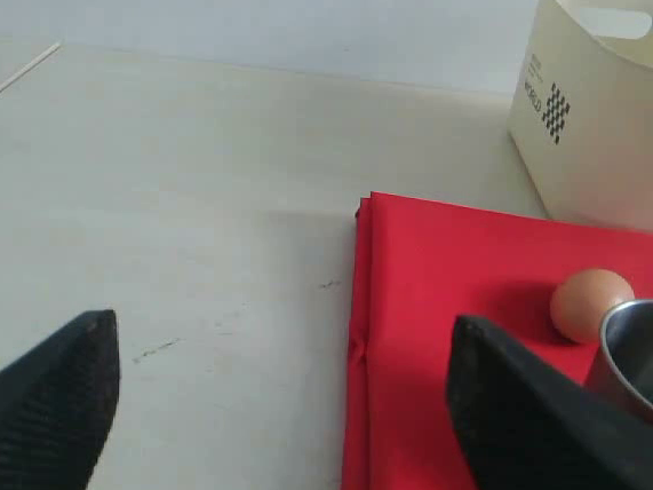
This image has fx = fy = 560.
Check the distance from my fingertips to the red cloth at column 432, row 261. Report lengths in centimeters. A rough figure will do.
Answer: I'd put it at 26 centimeters.
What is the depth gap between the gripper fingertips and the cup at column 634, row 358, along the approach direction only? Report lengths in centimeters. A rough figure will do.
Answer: The cup at column 634, row 358: 12 centimeters.
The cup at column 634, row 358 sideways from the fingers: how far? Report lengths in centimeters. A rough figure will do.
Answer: My estimate is 16 centimeters to the right.
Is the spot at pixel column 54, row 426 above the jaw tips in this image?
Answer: No.
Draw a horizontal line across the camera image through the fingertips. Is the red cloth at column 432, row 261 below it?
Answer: No.
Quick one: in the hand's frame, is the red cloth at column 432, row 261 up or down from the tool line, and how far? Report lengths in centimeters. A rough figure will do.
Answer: Move the gripper 9 centimeters down.
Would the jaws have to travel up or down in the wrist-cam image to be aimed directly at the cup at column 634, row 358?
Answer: The answer is down.
